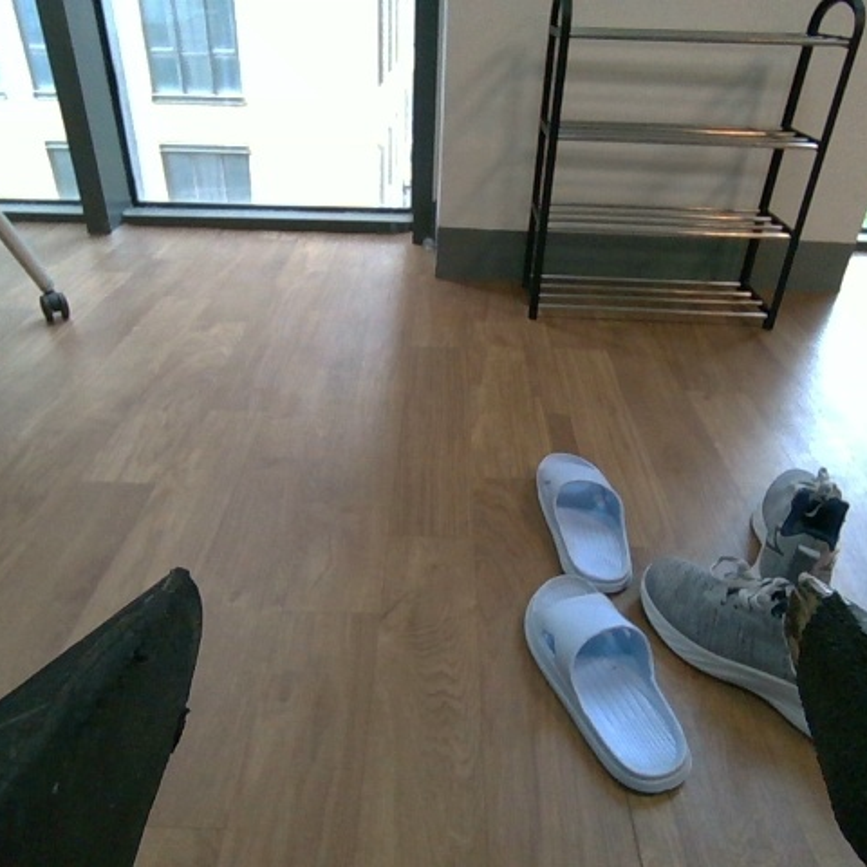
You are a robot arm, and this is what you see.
Which way does the angled slide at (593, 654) have to go in the picture to reach the caster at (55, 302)? Up or down?
=> up
In the picture, does the path from the sneaker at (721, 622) to the caster go down or up?
=> up
Direction check: does moving the angled slide to the caster mean going left or right in the image?
=> left
Which horizontal direction does the caster take toward the sneaker in this image, right or left?
=> right
From the camera's point of view, does the caster need to move closer or farther to get to the sneaker?
=> closer
depth relative to the camera, the caster vs the angled slide: farther or closer?
=> farther
